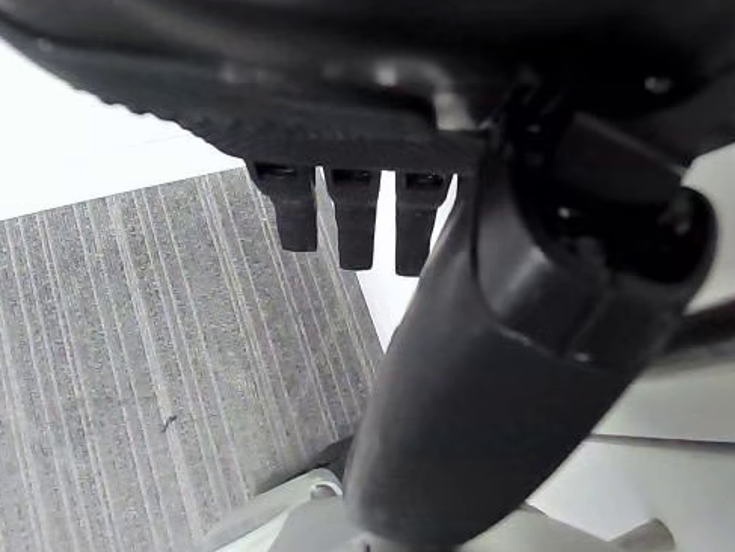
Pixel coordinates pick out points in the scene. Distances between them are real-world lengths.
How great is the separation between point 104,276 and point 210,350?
0.19m

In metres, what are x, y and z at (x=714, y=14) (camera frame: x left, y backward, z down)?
(-0.034, -0.041, -0.026)

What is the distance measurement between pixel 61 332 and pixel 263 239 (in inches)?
11.89

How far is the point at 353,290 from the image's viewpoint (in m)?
0.74

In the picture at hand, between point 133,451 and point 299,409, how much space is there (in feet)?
0.73

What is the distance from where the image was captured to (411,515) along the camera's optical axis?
0.301 ft

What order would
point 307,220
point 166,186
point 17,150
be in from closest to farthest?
point 307,220 → point 17,150 → point 166,186

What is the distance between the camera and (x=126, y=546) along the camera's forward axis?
0.64 metres

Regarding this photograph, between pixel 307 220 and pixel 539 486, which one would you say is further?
pixel 307 220

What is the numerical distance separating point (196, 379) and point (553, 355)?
71.3 centimetres

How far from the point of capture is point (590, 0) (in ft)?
0.14

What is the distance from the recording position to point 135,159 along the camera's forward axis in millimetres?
681

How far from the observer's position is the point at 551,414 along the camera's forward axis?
0.06 m

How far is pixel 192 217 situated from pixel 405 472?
0.74 metres

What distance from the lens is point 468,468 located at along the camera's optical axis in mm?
74

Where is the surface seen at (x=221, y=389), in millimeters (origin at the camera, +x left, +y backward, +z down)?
(209, -697, 164)

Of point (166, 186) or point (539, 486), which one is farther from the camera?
point (166, 186)

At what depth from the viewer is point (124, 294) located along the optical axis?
0.72 metres

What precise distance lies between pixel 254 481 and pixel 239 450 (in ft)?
0.16

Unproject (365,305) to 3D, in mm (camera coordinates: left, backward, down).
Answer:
(2, -738, 47)

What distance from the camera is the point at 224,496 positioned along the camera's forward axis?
66.0 centimetres

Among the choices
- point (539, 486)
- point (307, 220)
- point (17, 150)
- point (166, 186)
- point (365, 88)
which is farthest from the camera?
point (166, 186)
